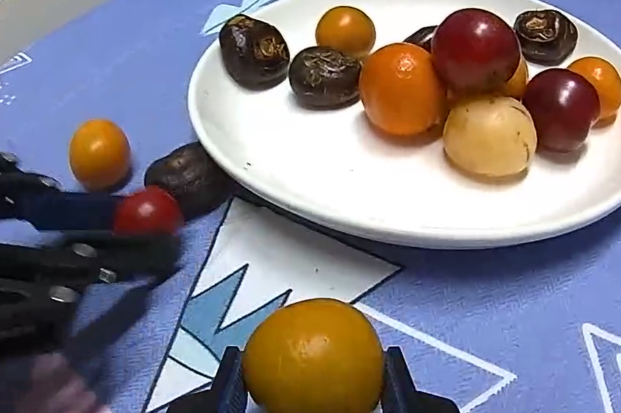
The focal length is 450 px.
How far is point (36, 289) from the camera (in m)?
0.112
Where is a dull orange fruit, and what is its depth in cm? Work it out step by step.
Location: (312, 367)
Endpoints: (241, 367), (383, 367)
Span in the image = 383 - 241 = 142 px
True span: about 3.5 cm
Depth = focal length * true span / span in the image = 450 * 3.5 / 142 = 11.1 cm
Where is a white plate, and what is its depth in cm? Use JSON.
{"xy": [385, 201], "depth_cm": 19.2}
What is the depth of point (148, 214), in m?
0.178
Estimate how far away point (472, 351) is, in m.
0.151
